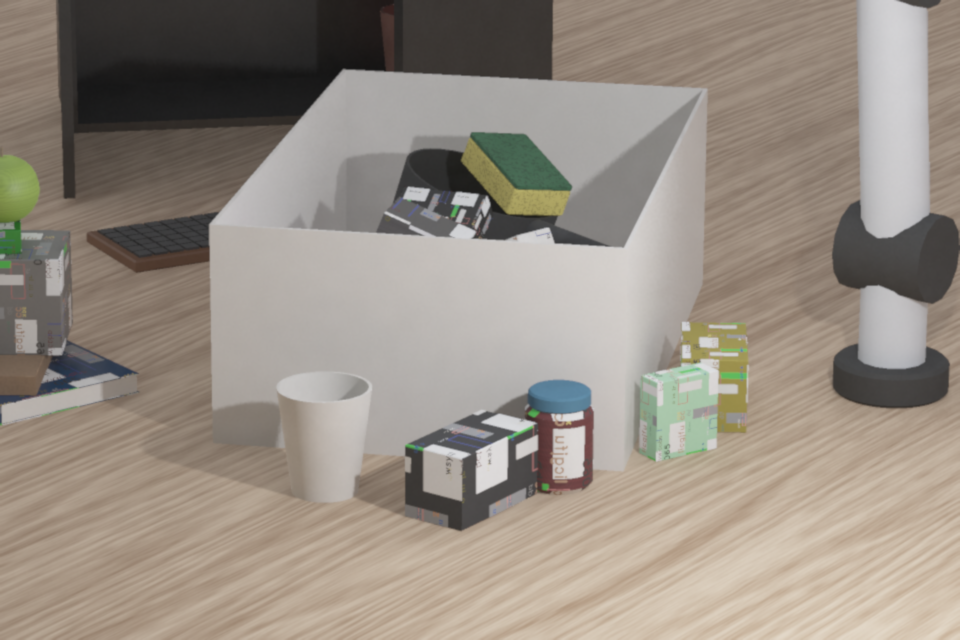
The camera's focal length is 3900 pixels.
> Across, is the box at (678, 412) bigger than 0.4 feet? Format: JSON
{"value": false}
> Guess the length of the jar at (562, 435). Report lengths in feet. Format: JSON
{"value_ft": 0.3}
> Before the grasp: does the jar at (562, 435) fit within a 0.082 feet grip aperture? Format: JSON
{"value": false}
